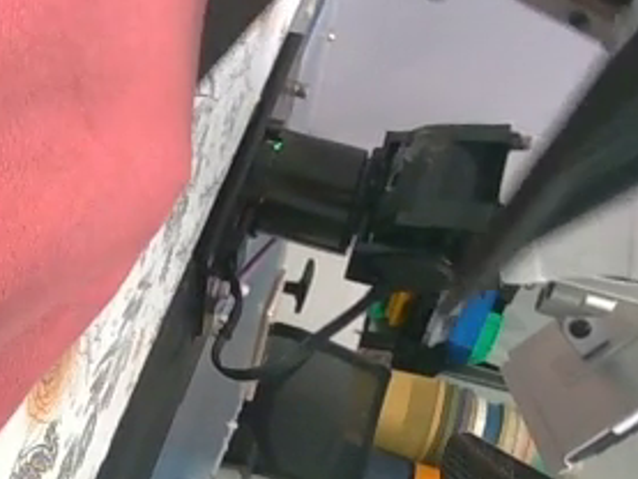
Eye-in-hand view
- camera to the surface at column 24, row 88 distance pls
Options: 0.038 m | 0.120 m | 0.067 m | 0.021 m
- 0.120 m
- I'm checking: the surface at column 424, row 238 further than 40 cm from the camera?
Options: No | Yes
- Yes
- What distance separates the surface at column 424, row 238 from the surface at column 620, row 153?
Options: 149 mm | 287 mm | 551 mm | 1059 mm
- 287 mm
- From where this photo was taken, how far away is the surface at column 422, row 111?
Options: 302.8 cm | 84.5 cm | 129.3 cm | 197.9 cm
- 84.5 cm
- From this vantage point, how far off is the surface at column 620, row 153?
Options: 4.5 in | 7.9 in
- 7.9 in
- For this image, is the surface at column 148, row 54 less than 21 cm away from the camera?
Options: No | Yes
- Yes
